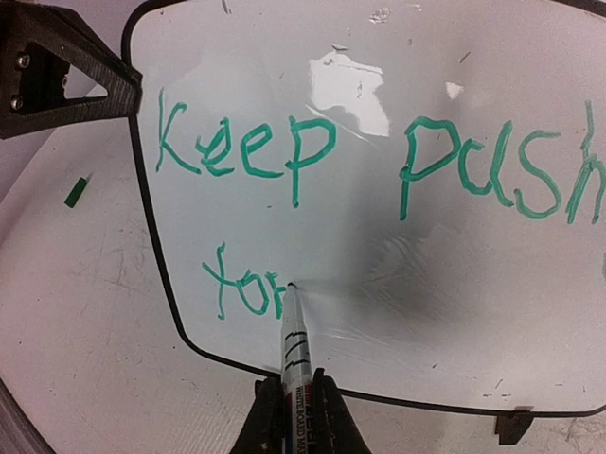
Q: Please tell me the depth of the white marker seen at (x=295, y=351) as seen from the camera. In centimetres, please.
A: 10.4 centimetres
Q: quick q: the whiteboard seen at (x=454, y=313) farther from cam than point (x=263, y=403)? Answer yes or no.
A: Yes
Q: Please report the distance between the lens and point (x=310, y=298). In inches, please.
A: 5.9 inches
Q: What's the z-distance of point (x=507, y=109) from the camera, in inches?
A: 3.5 inches
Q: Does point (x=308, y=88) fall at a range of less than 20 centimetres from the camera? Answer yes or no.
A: Yes
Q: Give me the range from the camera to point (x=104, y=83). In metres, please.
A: 0.121 metres
